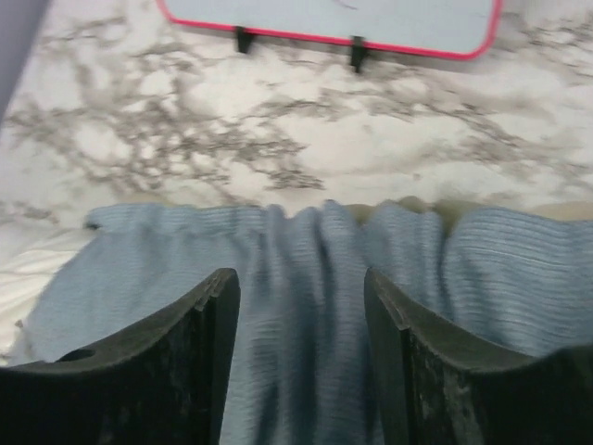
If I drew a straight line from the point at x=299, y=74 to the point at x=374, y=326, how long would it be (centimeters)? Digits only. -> 43.3
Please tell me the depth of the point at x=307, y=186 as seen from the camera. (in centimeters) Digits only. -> 46.6
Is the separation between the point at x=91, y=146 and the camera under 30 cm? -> no
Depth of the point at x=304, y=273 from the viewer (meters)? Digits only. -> 0.210
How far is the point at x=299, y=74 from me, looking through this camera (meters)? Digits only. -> 0.492
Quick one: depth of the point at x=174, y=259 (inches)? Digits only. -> 9.6
